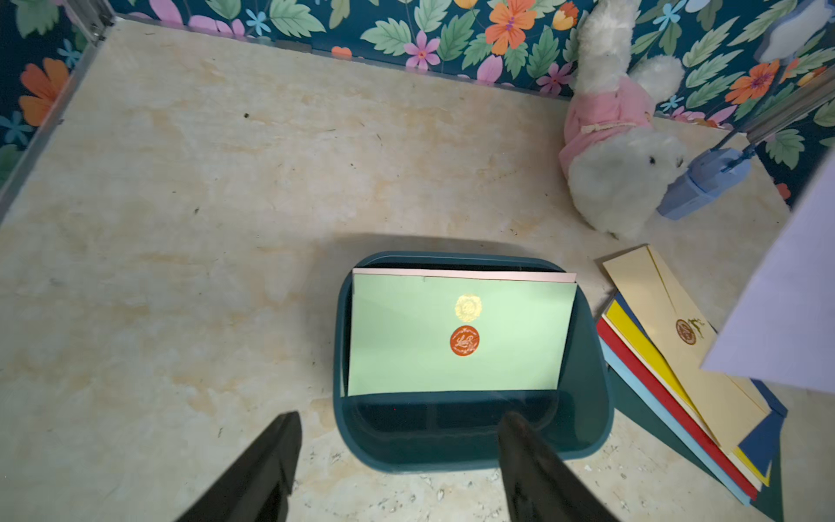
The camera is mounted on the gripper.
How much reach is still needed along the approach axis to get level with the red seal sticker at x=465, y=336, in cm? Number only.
14.7
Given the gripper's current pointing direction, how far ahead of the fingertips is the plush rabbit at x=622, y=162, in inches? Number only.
11.4
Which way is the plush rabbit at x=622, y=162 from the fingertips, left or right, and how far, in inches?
right by 10.0
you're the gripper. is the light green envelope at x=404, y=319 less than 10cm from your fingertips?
No.
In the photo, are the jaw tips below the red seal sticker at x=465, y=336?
Yes.
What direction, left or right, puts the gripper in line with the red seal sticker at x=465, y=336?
right
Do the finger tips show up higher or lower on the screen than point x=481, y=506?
Higher.
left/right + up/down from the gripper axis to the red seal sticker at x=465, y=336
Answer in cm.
right by 5.6, then down by 8.9
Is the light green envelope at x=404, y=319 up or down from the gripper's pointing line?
down
